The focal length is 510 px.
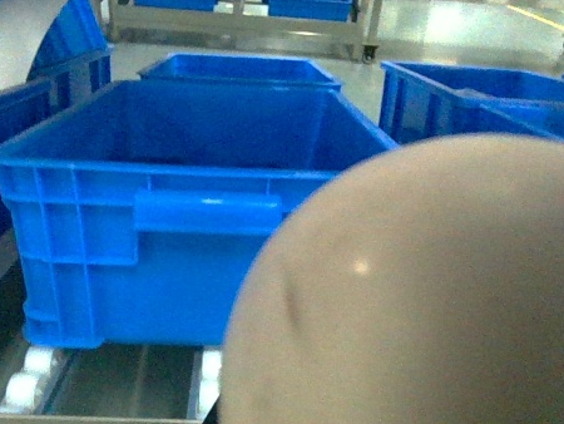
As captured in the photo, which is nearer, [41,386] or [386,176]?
[386,176]

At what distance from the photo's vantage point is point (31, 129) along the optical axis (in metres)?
0.42

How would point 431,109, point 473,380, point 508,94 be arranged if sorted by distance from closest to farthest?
point 473,380 < point 431,109 < point 508,94

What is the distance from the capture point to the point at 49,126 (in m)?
0.45

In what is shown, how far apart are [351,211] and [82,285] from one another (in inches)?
14.35

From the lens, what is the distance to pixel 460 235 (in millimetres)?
65

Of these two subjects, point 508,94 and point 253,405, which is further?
point 508,94

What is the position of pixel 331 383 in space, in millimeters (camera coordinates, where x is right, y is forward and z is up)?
(6, 61, -21)

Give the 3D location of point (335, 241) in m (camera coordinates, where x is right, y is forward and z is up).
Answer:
(0.007, 0.069, -0.004)

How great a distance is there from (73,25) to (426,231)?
3.308ft

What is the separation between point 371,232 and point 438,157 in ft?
0.06

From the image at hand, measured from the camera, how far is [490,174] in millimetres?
72

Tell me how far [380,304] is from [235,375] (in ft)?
0.08

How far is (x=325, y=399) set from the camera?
0.06m

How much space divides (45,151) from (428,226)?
0.44m

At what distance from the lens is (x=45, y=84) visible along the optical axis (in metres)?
0.67

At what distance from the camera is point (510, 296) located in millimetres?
60

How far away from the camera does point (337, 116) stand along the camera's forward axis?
2.220 feet

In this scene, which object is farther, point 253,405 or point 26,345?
point 26,345

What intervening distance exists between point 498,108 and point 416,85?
25.1 centimetres

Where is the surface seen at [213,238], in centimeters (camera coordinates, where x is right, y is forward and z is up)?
(-5.2, 37.8, -2.1)

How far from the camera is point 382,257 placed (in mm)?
65

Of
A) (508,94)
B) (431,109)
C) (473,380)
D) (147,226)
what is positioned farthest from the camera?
(508,94)
